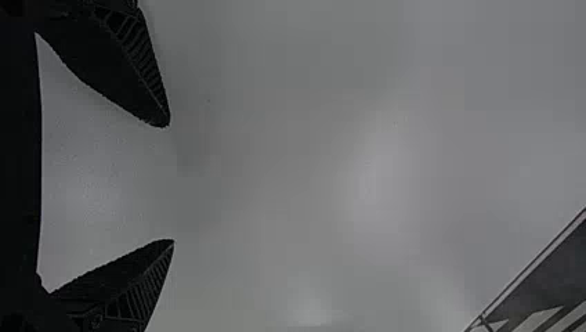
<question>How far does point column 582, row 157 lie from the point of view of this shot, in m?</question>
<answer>0.256 m.</answer>
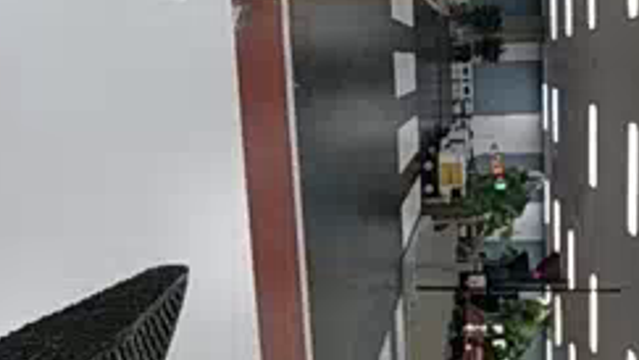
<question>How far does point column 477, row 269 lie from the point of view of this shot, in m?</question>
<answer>8.262 m.</answer>
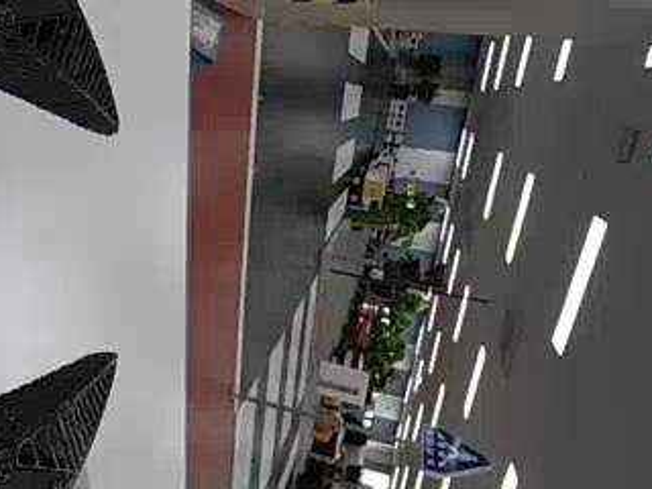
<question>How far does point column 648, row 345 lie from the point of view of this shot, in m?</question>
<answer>3.061 m.</answer>
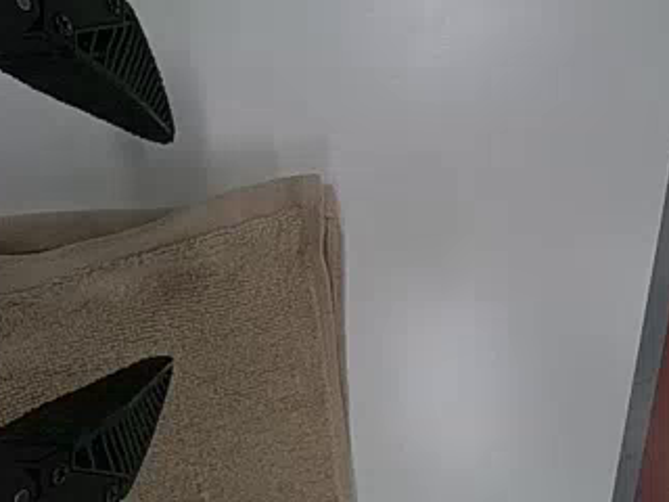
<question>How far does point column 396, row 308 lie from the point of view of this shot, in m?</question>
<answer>0.260 m.</answer>
